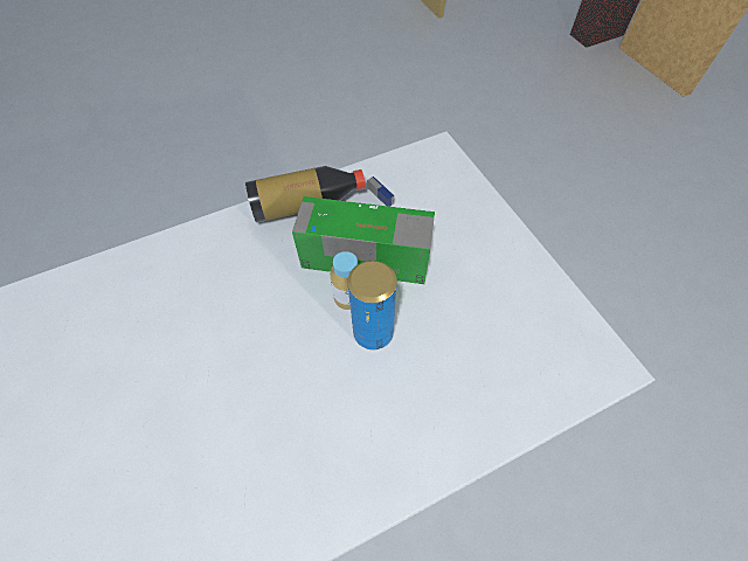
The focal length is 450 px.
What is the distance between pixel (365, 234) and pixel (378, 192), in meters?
0.15 meters
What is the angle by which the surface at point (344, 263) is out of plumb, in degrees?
90°
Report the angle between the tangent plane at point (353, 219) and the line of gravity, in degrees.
90°
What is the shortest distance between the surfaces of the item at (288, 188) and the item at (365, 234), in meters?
0.03 meters
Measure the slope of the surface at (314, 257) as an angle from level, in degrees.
90°
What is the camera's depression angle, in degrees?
58°
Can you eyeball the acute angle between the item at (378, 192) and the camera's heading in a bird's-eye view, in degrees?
37°
